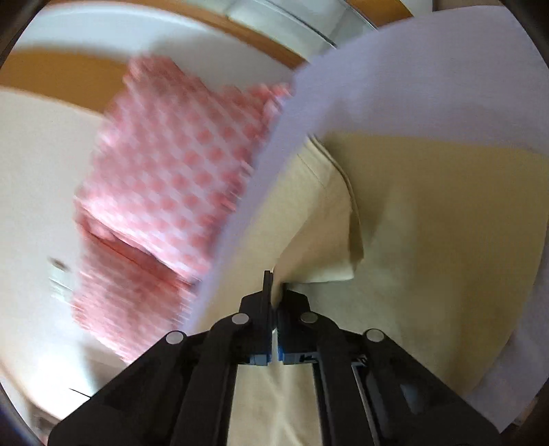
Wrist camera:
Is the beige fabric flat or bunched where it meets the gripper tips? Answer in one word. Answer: Bunched
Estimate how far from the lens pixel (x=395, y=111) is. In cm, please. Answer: 14 centimetres.
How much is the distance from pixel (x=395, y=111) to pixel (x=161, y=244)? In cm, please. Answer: 43 centimetres.
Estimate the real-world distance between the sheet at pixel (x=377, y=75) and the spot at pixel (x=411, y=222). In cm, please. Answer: 17 centimetres.
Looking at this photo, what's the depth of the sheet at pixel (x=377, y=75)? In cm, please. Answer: 17 centimetres.
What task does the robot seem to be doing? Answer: It seems to be picking up or folding a piece of cloth on a bed.
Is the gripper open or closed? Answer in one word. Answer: Closed
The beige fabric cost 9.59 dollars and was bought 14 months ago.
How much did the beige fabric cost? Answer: 9.59 dollars
